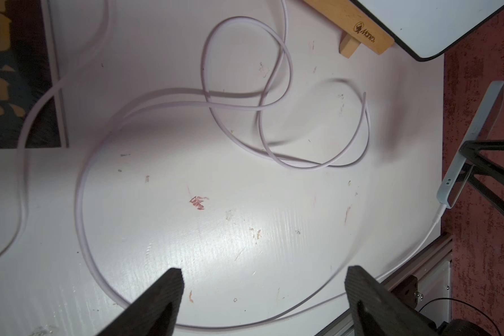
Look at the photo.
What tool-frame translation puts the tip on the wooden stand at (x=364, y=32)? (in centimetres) 11.3 cm right, 12.0 cm up and 19.3 cm forward, relative to the hand.
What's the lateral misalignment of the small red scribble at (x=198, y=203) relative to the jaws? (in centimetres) I'd say 6.7 cm left.
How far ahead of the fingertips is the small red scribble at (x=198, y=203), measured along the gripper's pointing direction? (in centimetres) The small red scribble at (x=198, y=203): 9.3 cm.
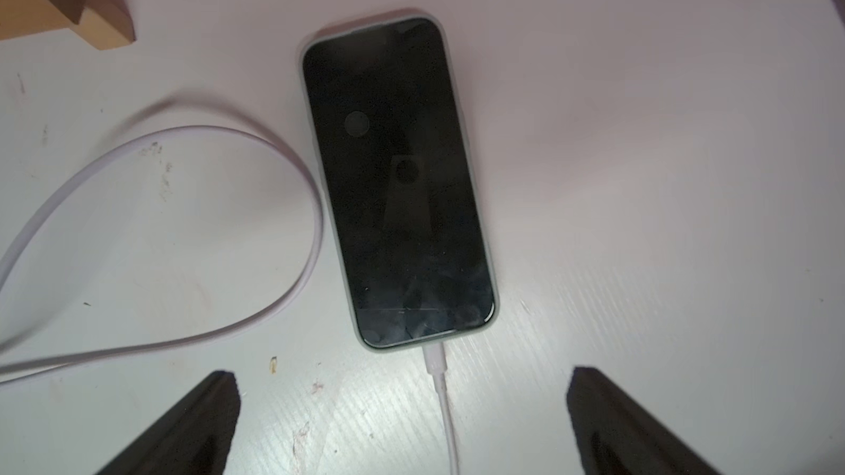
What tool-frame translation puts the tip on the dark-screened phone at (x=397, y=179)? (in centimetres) 0.2 cm left, 1.3 cm up and 9.8 cm forward, relative to the hand.
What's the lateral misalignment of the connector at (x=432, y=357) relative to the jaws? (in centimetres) I'd say 1.7 cm right.
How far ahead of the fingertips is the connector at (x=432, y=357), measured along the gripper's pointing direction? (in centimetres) The connector at (x=432, y=357): 6.9 cm.
